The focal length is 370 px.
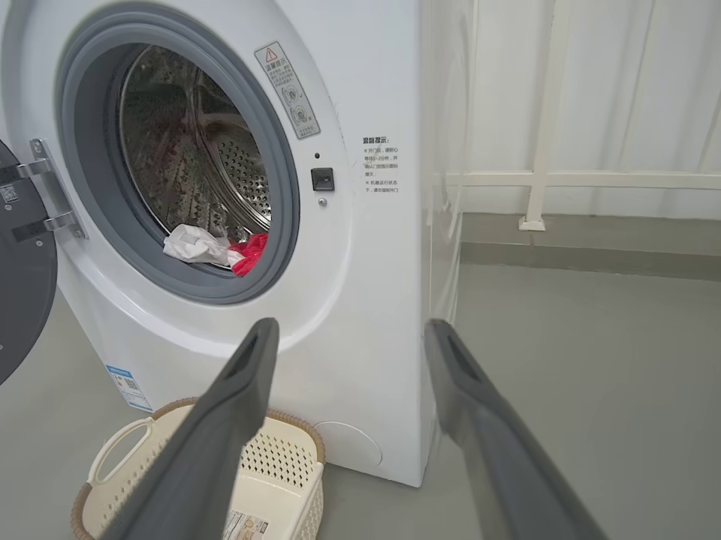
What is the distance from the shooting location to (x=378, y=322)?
1.308 feet

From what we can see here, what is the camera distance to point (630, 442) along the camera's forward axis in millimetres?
592

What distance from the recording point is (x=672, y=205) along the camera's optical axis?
1179 millimetres

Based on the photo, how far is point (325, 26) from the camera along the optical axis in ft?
0.948

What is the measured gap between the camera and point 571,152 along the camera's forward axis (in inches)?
45.37

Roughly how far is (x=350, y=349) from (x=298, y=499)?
0.296 meters

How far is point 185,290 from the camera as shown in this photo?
1.666 feet

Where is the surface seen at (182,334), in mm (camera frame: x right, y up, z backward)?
(-275, -101, -545)

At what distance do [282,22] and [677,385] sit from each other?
2.850ft

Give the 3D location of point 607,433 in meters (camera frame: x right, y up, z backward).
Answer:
(0.417, -0.277, -0.611)

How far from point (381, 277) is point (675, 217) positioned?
1274 millimetres

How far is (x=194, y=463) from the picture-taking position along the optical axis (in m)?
0.061

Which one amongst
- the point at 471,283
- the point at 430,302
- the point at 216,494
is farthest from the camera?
the point at 471,283

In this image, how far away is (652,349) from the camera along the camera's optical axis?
78.5cm

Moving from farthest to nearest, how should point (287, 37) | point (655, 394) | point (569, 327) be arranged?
point (569, 327) → point (655, 394) → point (287, 37)

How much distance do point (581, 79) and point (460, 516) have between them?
1140mm

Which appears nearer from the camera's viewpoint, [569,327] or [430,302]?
[430,302]

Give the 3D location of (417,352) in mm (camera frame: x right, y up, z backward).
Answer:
(61, -92, -403)

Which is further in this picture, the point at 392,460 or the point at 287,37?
the point at 392,460

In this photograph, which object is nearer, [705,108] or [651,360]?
[651,360]

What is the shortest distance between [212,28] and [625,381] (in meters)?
0.862

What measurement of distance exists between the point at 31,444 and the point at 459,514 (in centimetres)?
83.6

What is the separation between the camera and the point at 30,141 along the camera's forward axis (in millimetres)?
465
